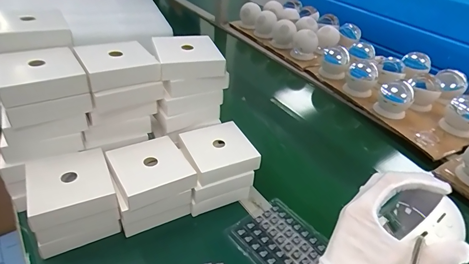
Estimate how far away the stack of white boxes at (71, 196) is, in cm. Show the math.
Edge pixels: (26, 199), (110, 176)
Physical span ≈ 12.3 cm
Span in pixels = √((110 − 26)² + (199 − 176)²) = 87 px
Focal length ≈ 330 px
Distance = focal length × physical span / span in pixels = 330 × 12.3 / 87 = 46.7 cm
